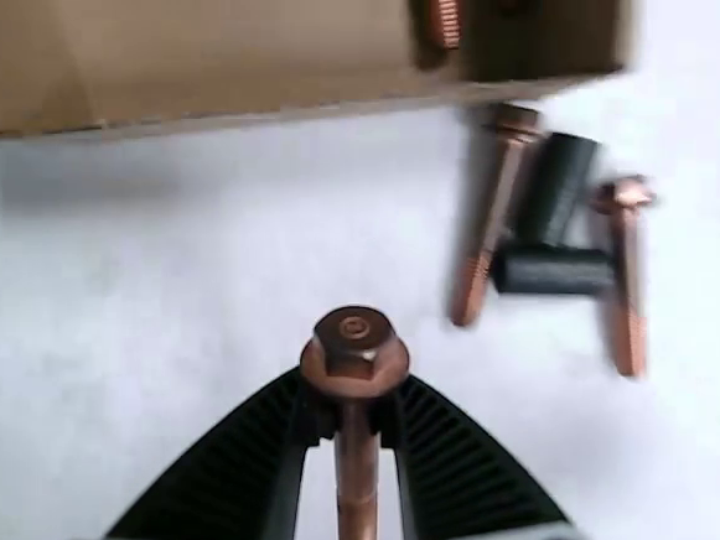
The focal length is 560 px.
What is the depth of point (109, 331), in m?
0.196
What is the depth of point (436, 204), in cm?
18.9
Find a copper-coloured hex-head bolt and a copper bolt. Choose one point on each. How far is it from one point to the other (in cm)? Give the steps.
Copper-coloured hex-head bolt: pixel (620, 201), depth ≈ 17.7 cm
Copper bolt: pixel (516, 124), depth ≈ 16.9 cm
Offset in the image plane ≈ 4.1 cm
Depth offset = 17.7 − 16.9 = 0.8 cm
Total distance = √(offset in the image plane² + depth offset²) = √(4.1² + 0.8²) = 4.2 cm
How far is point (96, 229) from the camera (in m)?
0.187
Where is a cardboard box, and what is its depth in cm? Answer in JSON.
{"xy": [70, 65], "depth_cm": 16.8}
